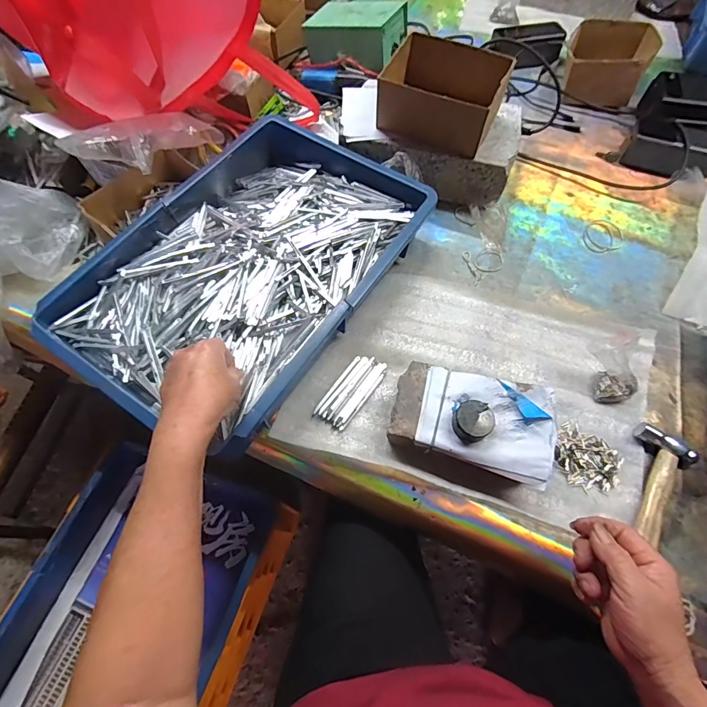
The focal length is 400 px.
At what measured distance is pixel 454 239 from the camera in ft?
1.896

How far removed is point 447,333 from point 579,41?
65.3 centimetres

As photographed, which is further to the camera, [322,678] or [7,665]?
[7,665]

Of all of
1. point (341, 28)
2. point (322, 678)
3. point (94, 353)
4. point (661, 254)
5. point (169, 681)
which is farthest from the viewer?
point (341, 28)

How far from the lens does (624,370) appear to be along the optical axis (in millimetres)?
444

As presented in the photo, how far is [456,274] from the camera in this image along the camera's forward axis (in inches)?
21.62

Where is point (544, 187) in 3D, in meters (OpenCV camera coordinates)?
(0.298, -0.260, 0.619)

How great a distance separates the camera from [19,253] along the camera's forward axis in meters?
0.515

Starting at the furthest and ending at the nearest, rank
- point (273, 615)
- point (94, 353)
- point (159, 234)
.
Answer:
point (273, 615), point (159, 234), point (94, 353)

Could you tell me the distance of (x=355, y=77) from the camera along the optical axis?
66.4 cm

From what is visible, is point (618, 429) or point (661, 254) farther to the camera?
point (661, 254)

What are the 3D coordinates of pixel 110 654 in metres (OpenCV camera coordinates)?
(-0.149, 0.185, 0.244)

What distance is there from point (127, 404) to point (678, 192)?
804 millimetres

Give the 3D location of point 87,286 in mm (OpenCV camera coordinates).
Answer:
(-311, -78, 463)

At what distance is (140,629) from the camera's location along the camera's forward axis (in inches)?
9.93

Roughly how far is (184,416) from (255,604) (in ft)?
2.176

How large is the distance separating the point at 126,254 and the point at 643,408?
640 mm

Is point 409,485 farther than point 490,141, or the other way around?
point 490,141

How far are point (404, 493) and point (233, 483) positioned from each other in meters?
0.360

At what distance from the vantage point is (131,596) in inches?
10.17

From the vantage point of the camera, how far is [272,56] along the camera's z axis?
2.277 feet

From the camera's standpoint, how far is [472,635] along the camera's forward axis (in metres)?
0.798

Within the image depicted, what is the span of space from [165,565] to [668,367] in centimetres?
56.9
